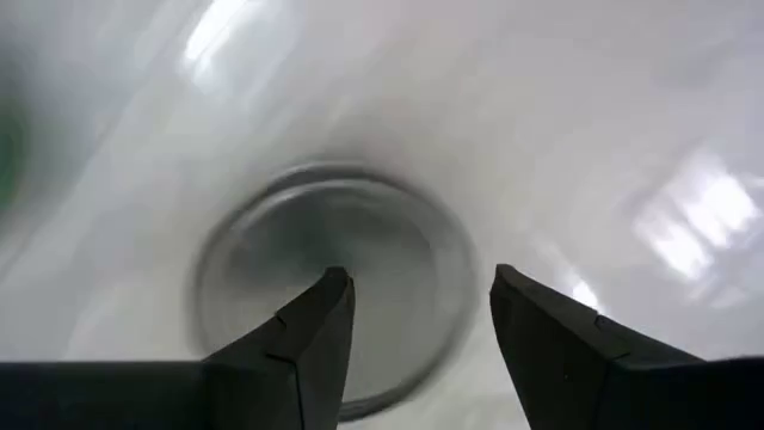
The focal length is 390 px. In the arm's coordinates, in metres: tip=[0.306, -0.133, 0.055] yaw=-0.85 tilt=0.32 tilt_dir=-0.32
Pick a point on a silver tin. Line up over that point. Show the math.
Silver tin: pixel (388, 277)
Going straight down, the gripper lands at: (388, 255)
Error right in the image ≈ 0.000 m
Error up in the image ≈ -0.009 m
Image right, in the arm's axes = (cos(yaw), sin(yaw)) = (cos(-0.85), sin(-0.85)) = (0.660, -0.751)
Image up, in the arm's axes = (-sin(yaw), cos(yaw)) = (0.751, 0.660)
Move = error right × image right + error up × image up = 0.000 × (0.660, -0.751) + (-0.009) × (0.751, 0.660) = (-0.007, -0.006) m
Goal = tip + move = (0.306, -0.133) + (-0.007, -0.006) = (0.299, -0.139) m
Distance to move = √((-0.007)² + (-0.006)²) = 0.009 m
Lined up to begin with (within 0.02 m)? 0.009 < 0.02, so yes
